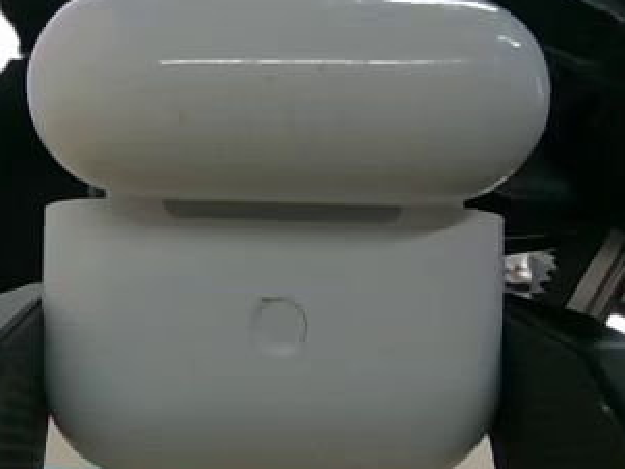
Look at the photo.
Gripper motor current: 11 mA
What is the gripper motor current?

The gripper motor current is 11 mA.

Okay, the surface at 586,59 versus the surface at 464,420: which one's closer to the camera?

the surface at 464,420

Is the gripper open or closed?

The dark jaws at the left and right edges look spread apart, so it appears open.

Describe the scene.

A glossy white case with rounded corners fills most of the view, its lid tilted up and a small round button on its body. Dark gripper parts show at the left and right edges. The background is mostly dark, with a shiny jagged metallic-looking piece on the right.

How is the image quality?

The image is somewhat soft and grainy, with bright reflections on the glossy surface near the top.

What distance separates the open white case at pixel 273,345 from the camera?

~3.3 inches

